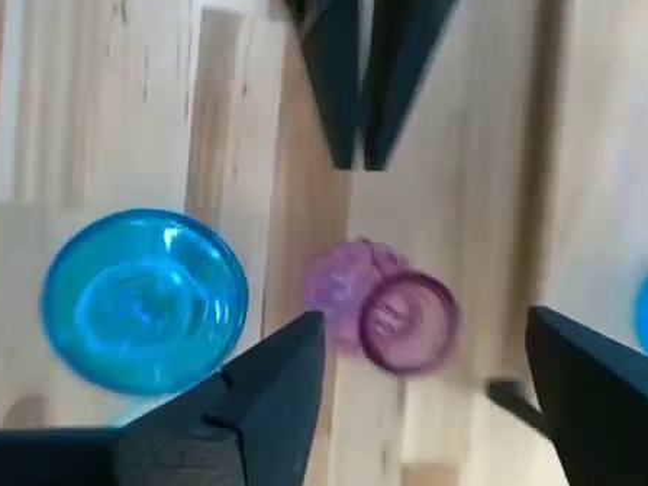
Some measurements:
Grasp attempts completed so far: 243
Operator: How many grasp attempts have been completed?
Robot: 243 grasp attempts
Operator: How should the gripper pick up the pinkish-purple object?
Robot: Close the fingers gently around its sides so it doesn't slip or get crushed.
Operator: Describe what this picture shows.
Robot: Dark gripper fingers reach over a wooden surface holding a see-through blue round vessel and a see-through pinkish-purple one, with a bit of something blue at the right edge.
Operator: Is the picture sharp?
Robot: No, it is rather blurry, especially toward the right side.
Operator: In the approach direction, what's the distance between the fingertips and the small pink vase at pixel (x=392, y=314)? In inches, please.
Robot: approx. 2 inches
